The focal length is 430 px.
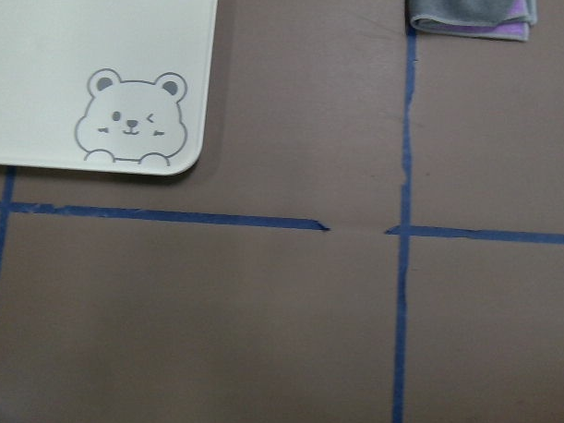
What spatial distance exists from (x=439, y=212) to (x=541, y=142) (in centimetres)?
12.8

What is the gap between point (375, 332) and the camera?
1.327 feet

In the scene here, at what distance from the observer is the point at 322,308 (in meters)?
0.41

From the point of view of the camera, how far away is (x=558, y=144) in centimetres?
42.9

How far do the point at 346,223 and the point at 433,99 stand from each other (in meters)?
0.16

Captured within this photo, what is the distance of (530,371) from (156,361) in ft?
1.15

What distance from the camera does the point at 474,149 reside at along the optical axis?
429 millimetres

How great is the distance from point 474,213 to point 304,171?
6.79 inches

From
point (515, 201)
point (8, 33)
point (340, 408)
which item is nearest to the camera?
point (340, 408)

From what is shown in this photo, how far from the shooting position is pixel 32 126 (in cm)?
43.3

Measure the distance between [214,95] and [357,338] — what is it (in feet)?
0.92

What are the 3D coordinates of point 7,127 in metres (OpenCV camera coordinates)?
(-0.278, -0.085, 0.433)

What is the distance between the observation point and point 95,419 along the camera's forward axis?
39.5 cm

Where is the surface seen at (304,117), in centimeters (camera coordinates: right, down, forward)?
(2.3, -9.5, 43.4)

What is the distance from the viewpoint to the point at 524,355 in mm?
401

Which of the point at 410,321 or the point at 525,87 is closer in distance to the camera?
the point at 410,321

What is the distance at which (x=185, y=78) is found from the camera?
0.44 metres

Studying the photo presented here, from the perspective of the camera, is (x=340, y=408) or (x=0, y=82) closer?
(x=340, y=408)

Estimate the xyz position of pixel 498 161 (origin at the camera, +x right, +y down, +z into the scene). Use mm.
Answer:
(217, -50, 427)

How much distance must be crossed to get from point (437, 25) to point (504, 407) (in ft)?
1.25

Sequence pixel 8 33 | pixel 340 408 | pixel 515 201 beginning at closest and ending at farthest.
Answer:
pixel 340 408 < pixel 515 201 < pixel 8 33

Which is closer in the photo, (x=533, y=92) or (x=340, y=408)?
(x=340, y=408)

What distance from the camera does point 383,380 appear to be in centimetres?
39.8
